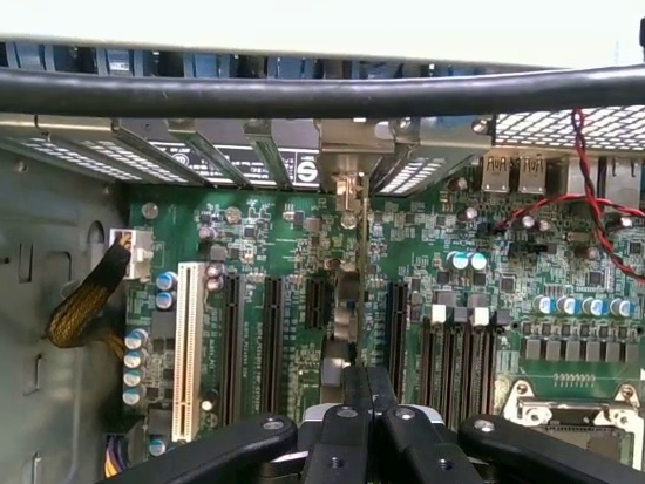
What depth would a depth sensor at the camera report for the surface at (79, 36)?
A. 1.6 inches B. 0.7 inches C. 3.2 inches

C

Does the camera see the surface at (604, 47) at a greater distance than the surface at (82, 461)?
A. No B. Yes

A

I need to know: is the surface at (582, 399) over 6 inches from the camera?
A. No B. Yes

B

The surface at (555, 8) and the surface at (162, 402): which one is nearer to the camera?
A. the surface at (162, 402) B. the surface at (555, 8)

B

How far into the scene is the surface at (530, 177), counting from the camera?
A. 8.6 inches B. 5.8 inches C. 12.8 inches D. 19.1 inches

A

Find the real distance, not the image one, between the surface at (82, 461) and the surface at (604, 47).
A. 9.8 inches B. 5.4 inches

A

